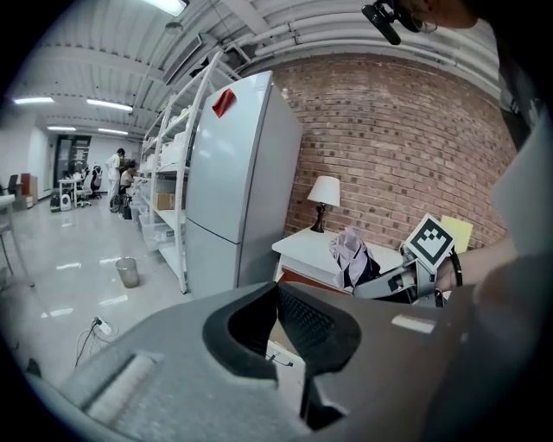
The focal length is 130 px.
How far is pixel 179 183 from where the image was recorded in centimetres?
70.7

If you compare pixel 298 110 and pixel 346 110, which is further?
pixel 298 110

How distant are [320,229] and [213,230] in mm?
645

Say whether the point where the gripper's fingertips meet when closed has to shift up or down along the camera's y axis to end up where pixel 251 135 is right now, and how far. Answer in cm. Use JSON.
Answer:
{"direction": "up", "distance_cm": 40.2}

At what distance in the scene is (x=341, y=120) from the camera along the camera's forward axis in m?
0.79

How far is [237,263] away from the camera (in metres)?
0.60

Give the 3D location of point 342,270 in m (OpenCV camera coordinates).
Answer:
(0.129, 0.098, 0.227)

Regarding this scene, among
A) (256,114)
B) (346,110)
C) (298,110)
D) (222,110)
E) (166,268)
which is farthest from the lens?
(166,268)

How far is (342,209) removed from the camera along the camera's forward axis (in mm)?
867

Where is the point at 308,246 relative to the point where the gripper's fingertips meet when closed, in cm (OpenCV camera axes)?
(13.5, 6.2, 44.1)

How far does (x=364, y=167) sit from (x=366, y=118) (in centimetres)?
39.9

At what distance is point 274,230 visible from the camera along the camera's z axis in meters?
0.88

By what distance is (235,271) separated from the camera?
0.60m

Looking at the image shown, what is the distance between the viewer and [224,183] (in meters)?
0.56

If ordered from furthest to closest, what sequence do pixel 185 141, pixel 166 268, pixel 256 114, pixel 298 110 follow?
1. pixel 166 268
2. pixel 298 110
3. pixel 185 141
4. pixel 256 114

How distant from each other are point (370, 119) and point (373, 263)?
108.3 centimetres

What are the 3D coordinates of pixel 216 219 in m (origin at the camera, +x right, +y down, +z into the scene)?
(-0.289, -0.002, 0.602)

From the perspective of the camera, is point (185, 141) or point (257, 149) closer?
point (257, 149)

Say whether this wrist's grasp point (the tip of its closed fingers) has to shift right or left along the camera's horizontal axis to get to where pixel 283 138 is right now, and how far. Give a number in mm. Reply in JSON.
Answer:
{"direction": "right", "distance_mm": 37}

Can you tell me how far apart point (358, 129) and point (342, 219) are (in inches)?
26.79

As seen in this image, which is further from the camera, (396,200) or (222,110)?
(396,200)

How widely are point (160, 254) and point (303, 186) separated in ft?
5.79

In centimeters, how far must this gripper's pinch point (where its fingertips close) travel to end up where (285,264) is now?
43.0

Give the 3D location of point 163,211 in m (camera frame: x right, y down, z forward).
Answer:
(-1.058, -0.085, 1.011)

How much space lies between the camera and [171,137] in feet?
3.59

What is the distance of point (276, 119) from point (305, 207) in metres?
0.64

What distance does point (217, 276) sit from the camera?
25.89 inches
